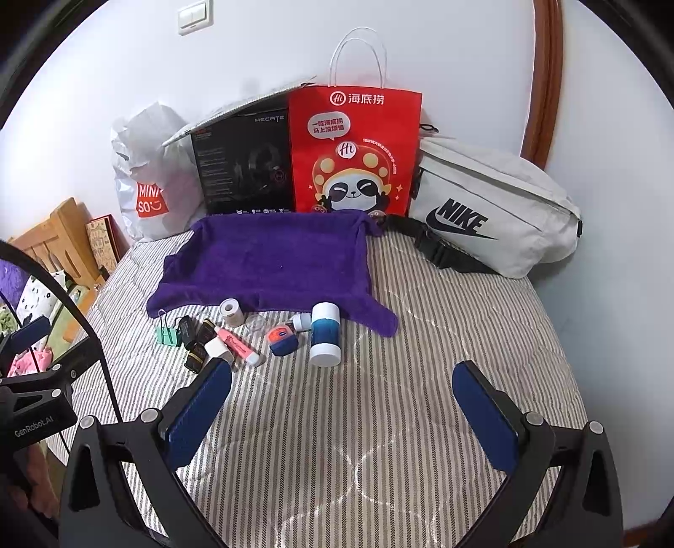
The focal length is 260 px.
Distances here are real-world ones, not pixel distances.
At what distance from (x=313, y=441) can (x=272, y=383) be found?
8.7 cm

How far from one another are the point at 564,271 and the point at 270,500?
673 millimetres

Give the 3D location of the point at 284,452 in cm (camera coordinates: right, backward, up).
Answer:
(-6.1, -22.8, -17.4)

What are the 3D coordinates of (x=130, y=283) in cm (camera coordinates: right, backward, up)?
(-43.9, -40.4, 0.6)

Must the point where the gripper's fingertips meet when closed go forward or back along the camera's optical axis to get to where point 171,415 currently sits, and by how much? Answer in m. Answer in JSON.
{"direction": "back", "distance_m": 0.066}

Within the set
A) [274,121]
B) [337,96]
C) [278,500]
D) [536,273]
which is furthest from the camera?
[536,273]

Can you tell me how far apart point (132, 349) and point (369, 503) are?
15.57 inches

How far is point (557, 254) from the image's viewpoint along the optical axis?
0.356 m

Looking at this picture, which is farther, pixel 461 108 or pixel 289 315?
pixel 461 108

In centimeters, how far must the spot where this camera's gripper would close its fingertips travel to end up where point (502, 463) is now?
9.0

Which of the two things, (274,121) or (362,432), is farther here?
(274,121)

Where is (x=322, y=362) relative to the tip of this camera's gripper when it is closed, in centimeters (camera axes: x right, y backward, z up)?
(-2.4, -16.6, -5.2)

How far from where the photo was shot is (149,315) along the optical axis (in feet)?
1.131

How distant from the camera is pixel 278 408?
26.4 centimetres

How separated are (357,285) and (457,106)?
457 millimetres

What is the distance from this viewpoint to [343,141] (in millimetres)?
412

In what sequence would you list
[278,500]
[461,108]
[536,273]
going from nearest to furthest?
[278,500], [461,108], [536,273]

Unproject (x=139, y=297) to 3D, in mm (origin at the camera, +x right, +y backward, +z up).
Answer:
(-384, -380, -20)

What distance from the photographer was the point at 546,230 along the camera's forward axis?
31.8 cm

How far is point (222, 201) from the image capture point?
0.509 meters

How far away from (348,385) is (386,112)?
430 mm

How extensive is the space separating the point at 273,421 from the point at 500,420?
0.251m

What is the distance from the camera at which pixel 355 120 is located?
0.384m

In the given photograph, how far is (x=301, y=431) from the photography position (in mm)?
246

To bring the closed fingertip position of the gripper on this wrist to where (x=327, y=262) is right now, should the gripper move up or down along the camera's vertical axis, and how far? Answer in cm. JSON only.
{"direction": "up", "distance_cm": 7.7}

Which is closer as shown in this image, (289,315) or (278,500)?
(278,500)

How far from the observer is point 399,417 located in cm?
25.8
